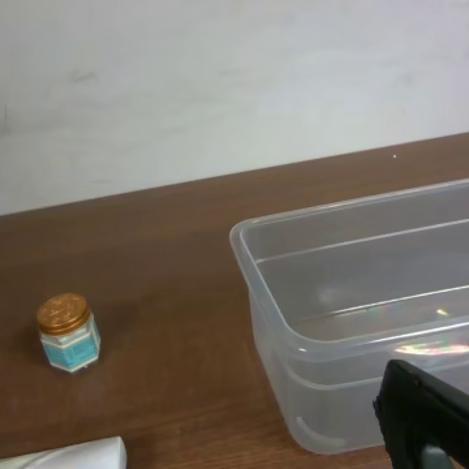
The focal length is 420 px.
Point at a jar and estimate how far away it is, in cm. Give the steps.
Position in the image: (71, 340)
Opposite edges: (57, 296), (80, 369)
Size in pixels = √((80 − 57)² + (369 − 296)²) = 77 px
Real size ≈ 6.0 cm
Depth = focal length × real size / size in pixels = 420 × 6.0 / 77 = 32.7 cm
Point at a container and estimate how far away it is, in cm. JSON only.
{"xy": [433, 275], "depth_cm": 34.3}
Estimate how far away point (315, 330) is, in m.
0.337
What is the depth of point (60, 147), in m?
0.579
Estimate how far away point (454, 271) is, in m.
0.343
